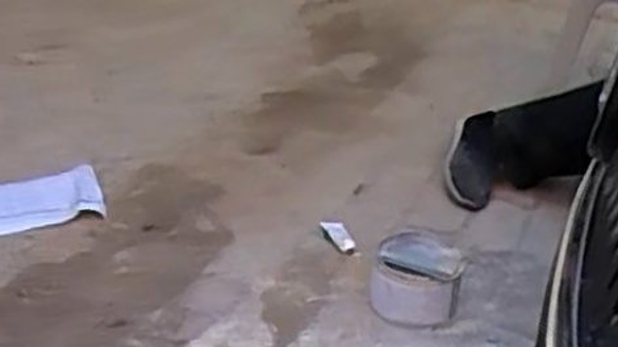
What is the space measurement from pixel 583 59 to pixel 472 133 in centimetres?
29.4

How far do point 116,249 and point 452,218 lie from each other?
2.159 feet

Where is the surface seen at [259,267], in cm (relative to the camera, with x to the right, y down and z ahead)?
(-8.8, 16.8, 156.9)

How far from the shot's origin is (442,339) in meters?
1.455

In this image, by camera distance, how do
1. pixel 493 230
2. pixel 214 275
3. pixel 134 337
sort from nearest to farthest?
pixel 134 337 < pixel 214 275 < pixel 493 230

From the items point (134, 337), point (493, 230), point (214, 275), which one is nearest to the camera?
point (134, 337)

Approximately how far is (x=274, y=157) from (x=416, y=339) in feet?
2.231

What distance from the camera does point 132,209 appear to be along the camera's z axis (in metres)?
1.759

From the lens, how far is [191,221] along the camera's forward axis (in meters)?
1.728

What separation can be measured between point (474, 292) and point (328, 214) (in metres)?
0.356

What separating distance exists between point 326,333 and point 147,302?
1.018 feet

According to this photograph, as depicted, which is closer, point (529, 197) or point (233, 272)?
point (233, 272)

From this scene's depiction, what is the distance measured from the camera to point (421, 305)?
146.1cm

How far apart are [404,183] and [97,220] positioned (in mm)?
626

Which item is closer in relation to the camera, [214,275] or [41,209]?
[214,275]

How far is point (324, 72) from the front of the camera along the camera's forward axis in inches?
92.51

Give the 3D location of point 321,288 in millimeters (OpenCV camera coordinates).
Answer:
(22, 201, 1539)

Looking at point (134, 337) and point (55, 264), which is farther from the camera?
point (55, 264)

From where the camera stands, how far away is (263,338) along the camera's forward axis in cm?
143.6

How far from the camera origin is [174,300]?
4.929 feet

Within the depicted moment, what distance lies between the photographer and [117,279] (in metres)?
1.576

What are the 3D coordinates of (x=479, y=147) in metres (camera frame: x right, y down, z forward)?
(0.346, -0.052, 1.803)

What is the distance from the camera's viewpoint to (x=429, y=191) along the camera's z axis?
1.792 metres
